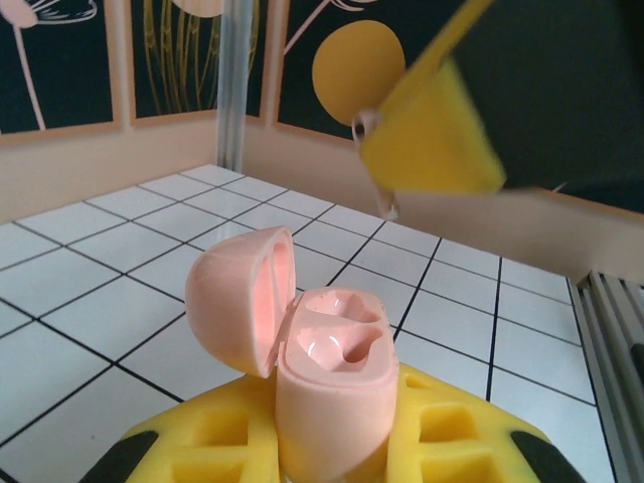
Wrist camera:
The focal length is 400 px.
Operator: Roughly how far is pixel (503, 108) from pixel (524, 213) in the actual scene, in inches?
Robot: approximately 26.2 inches
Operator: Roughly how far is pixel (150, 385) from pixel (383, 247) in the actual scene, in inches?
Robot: approximately 15.6 inches
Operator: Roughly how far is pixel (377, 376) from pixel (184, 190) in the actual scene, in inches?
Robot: approximately 27.1 inches
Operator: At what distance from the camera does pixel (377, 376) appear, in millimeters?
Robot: approximately 61 millimeters
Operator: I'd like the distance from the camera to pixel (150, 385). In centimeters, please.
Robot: approximately 32.3 centimeters
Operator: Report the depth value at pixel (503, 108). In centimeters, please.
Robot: approximately 8.8 centimeters
